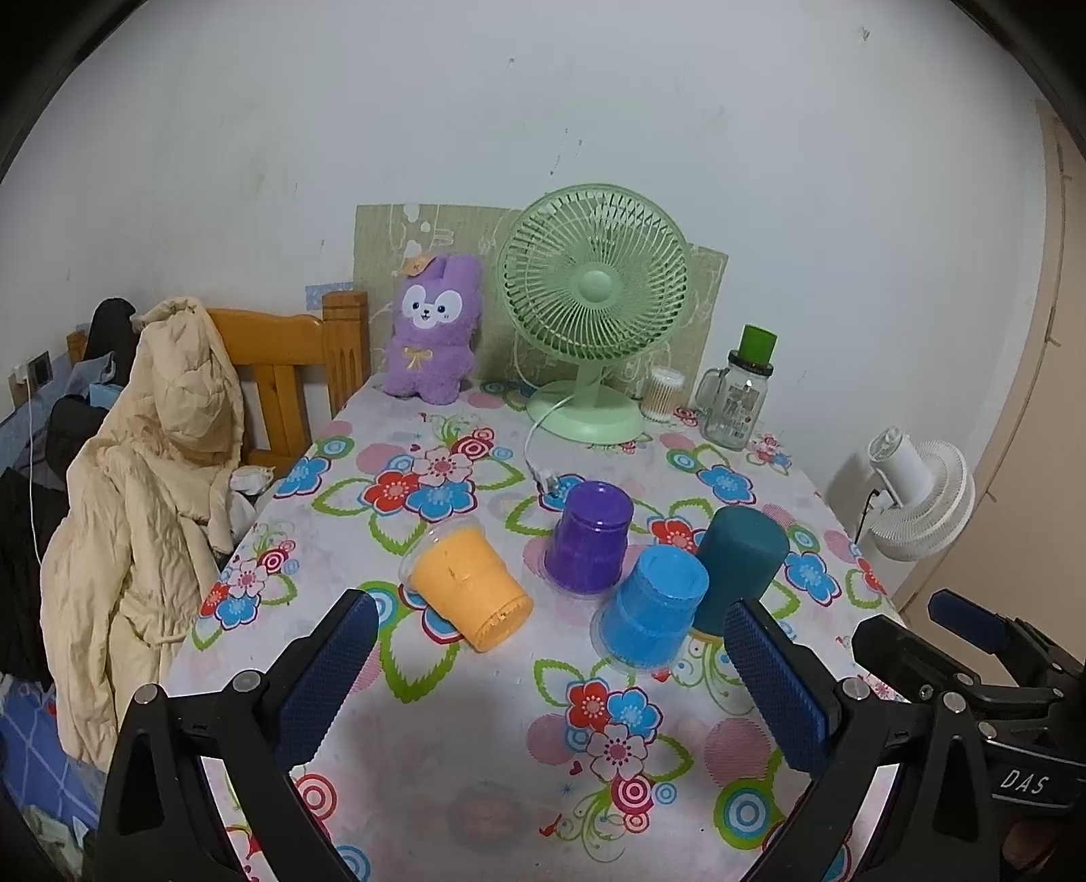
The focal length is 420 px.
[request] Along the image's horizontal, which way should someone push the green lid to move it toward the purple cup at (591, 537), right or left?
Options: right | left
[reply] left
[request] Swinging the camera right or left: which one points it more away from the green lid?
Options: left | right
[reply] left
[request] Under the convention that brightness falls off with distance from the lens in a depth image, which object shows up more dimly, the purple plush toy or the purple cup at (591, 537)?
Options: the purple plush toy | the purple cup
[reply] the purple plush toy
